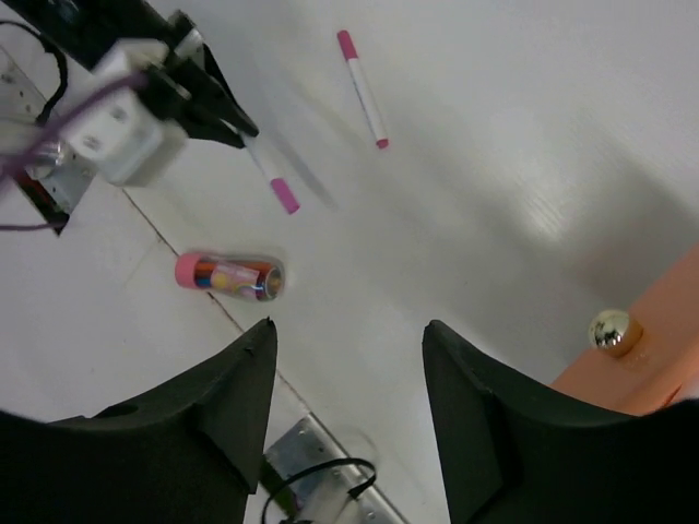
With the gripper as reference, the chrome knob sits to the right.
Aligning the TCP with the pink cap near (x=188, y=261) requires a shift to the left.
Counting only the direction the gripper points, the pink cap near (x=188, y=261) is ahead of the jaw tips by 24.7 cm.
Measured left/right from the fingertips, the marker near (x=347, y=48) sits 0.3 cm to the left.
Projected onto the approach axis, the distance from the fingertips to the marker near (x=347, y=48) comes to 36.5 cm.
